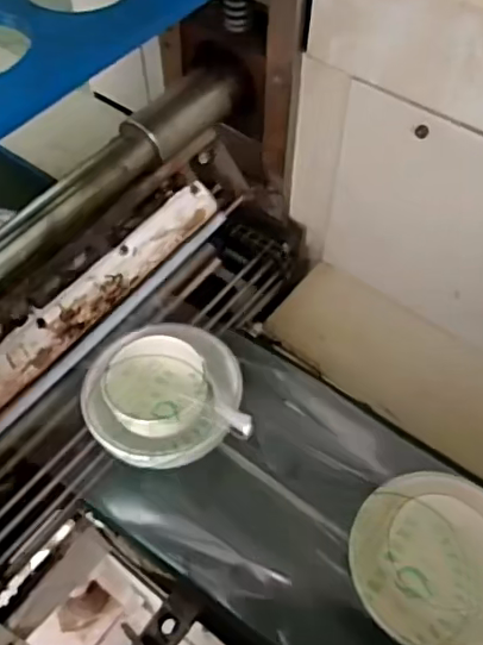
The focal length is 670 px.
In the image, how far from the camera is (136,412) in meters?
0.485

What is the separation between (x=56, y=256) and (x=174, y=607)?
0.282 m

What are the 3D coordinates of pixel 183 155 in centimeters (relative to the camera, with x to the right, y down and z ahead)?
(-4.9, -14.1, 56.3)

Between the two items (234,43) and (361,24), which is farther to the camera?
(234,43)

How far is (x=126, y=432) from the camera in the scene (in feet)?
1.583

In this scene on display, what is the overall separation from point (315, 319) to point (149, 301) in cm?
17.6

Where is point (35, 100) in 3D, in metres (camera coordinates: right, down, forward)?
(-0.111, -0.120, 0.359)

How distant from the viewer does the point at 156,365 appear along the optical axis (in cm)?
50.2

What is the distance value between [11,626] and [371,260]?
467 mm

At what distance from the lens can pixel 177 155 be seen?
0.559 meters

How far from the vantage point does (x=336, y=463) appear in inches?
20.32

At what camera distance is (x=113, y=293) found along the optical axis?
0.529 meters

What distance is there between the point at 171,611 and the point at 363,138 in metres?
0.405

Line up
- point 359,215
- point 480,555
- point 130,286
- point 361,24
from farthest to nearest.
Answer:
point 359,215
point 130,286
point 361,24
point 480,555

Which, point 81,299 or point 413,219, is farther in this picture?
point 413,219

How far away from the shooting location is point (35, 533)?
0.513m

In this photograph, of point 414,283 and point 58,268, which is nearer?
point 58,268

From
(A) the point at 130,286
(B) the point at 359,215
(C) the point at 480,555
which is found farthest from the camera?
(B) the point at 359,215

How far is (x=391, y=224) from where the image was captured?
1.983 ft

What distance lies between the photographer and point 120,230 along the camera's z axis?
538 millimetres

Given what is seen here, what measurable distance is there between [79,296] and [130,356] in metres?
0.060

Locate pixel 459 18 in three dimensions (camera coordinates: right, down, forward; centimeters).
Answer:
(14.4, -20.0, 43.7)

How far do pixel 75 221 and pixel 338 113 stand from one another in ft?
0.765
